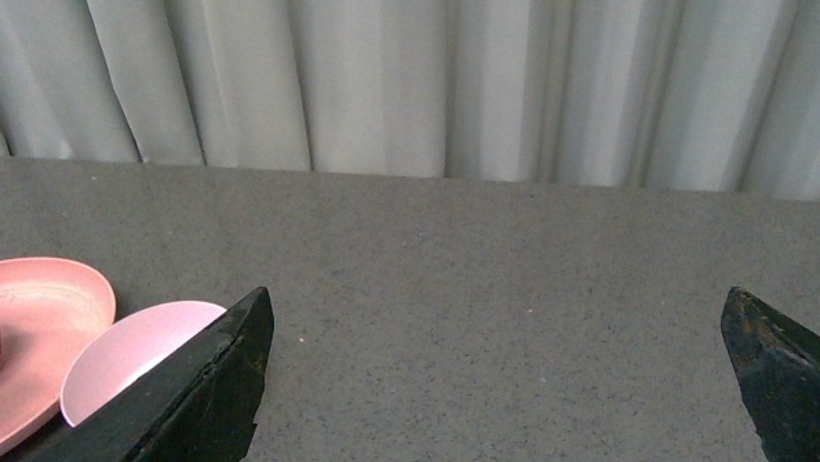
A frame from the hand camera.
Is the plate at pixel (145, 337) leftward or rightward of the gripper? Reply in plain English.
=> The plate at pixel (145, 337) lies to the gripper's left.
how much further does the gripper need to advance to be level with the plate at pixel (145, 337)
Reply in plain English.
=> To be level with the plate at pixel (145, 337), the gripper must still advance 231 mm.
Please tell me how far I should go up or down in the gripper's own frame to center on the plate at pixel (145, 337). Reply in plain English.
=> The up/down offset of the plate at pixel (145, 337) from the tool axis, in the end effector's frame, is 253 mm down.
